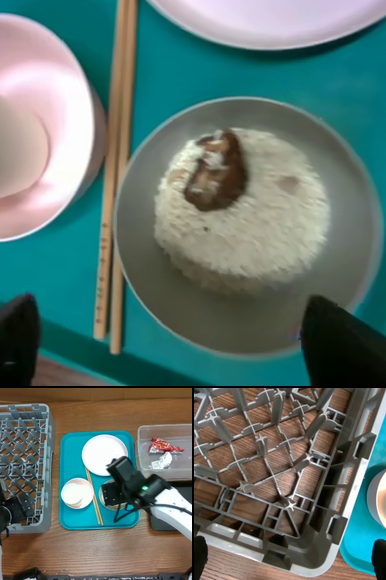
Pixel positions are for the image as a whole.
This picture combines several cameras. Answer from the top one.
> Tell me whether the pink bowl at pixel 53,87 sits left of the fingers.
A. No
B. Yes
B.
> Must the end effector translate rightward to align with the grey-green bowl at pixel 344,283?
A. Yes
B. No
A.
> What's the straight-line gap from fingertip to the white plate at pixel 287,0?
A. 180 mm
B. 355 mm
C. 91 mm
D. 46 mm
A.
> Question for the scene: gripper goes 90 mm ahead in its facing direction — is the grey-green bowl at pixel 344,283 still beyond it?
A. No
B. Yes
A.
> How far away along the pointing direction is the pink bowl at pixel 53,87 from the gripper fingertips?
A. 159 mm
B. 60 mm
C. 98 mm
A.
